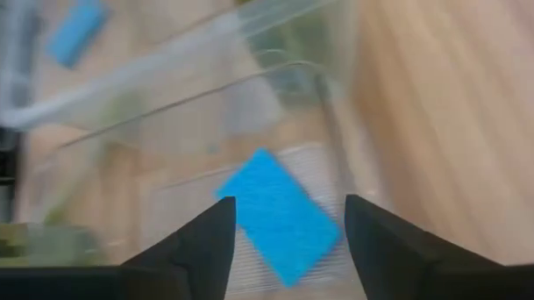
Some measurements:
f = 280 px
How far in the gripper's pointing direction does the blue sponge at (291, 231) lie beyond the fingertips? Around 96 mm.
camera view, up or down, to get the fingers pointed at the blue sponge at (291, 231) Down.
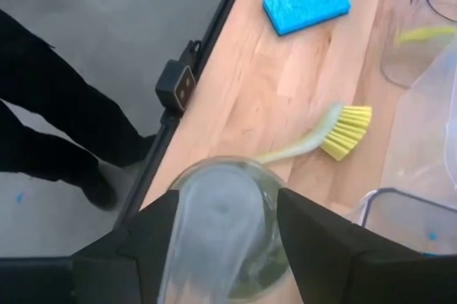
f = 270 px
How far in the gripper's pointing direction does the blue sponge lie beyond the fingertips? Around 326 mm.
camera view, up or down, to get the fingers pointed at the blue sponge Up.
